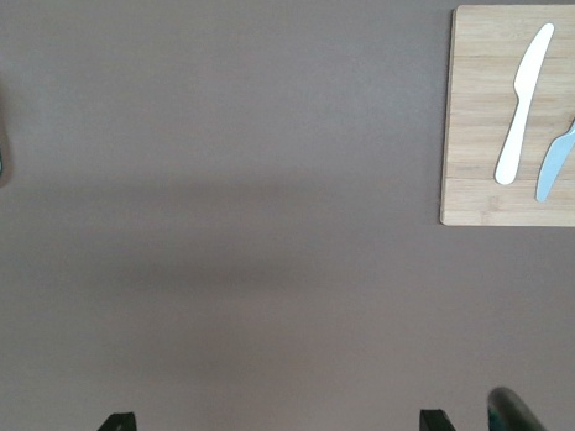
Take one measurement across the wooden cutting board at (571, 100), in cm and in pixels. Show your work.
Physical span ≈ 23.8 cm
Edge pixels: (571, 5), (571, 225)
Span in the image = 225 - 5 = 220 px
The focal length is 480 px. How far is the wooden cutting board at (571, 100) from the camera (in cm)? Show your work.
Depth = focal length × physical span / span in the image = 480 × 23.8 / 220 = 51.9 cm
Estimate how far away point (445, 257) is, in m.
0.578
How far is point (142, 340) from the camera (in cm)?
61.5
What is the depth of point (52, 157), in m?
0.565
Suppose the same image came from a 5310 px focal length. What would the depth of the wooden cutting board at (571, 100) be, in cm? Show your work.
Depth = focal length × physical span / span in the image = 5310 × 23.8 / 220 = 574.4 cm
